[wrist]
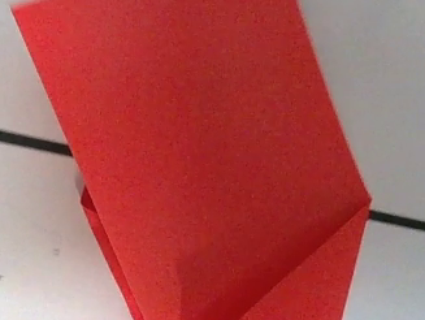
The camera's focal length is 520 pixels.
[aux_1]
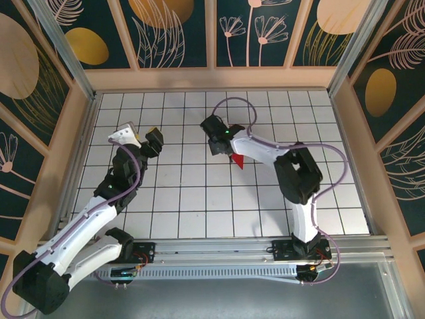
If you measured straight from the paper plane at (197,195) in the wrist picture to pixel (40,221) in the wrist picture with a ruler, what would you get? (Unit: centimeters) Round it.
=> About 5 centimeters
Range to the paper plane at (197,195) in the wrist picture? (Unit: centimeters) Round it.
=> About 15 centimeters
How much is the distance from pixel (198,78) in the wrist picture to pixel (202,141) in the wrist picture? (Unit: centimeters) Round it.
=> About 2 centimeters
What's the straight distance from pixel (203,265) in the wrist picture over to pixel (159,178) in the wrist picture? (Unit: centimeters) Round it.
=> About 3 centimeters
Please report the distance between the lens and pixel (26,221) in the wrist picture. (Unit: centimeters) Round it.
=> About 15 centimeters
